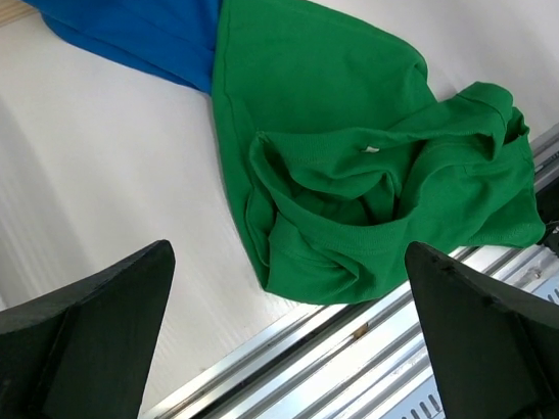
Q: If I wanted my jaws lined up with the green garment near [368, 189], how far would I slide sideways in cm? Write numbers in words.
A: six centimetres to the right
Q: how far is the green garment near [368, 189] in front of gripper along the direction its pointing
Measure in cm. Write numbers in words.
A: fourteen centimetres
